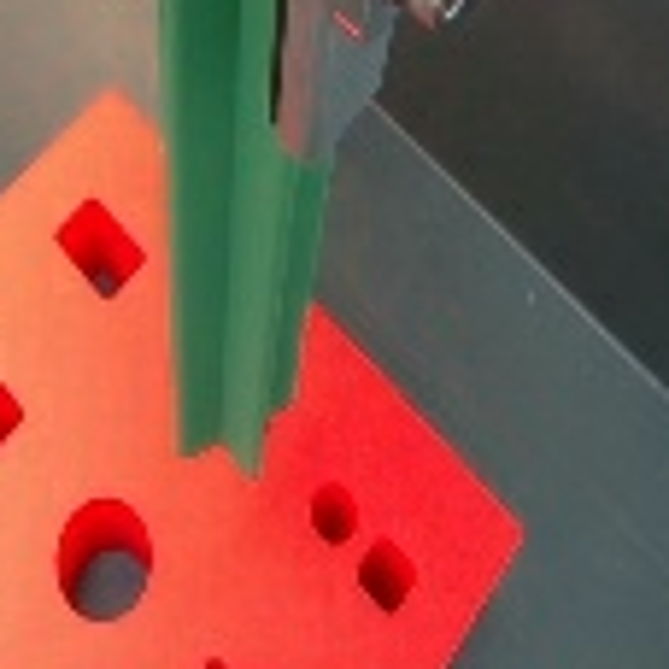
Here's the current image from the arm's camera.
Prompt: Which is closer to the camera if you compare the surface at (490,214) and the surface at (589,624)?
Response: surface at (589,624)

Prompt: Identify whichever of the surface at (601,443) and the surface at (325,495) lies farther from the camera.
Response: surface at (601,443)

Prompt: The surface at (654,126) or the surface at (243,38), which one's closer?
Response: surface at (243,38)

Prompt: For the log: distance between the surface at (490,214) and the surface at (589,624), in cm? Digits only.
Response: 15.4

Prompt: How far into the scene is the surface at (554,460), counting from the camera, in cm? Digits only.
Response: 43.9

